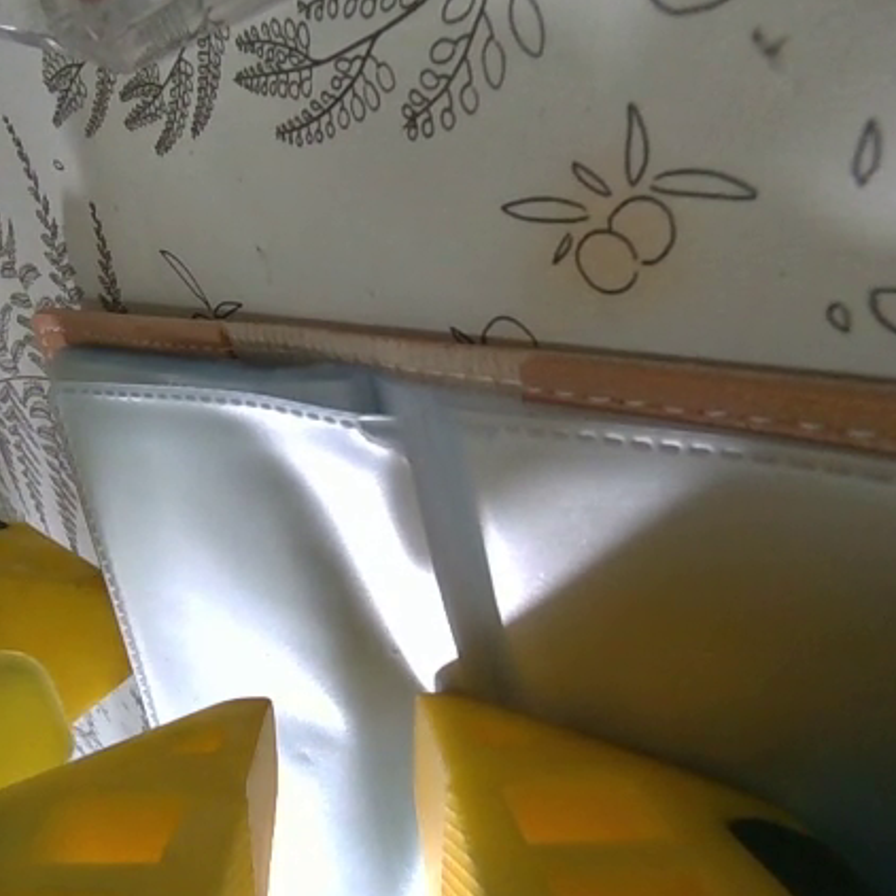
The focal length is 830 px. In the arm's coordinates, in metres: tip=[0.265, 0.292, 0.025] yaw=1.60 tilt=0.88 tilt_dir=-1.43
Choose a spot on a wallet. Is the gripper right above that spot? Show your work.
Wallet: at (735, 574)
Spot straight below the gripper: (405, 694)
Gap right in the picture ≈ 0.030 m
Gap up in the picture ≈ 0.035 m
Picture right, in the arm's axes = (cos(yaw), sin(yaw)) = (cos(1.60), sin(1.60)) = (-0.029, 1.000)
Picture up, in the arm's axes = (-sin(yaw), cos(yaw)) = (-1.000, -0.029)
Move = gap right × picture right + gap up × picture up = 0.030 × (-0.029, 1.000) + 0.035 × (-1.000, -0.029) = (-0.036, 0.029) m
Target = tip + move = (0.265, 0.292) + (-0.036, 0.029) = (0.229, 0.321) m
Distance to move = √((-0.036)² + 0.029²) = 0.046 m
Lined up (within 0.02 m)? 0.046 ≥ 0.02, so no
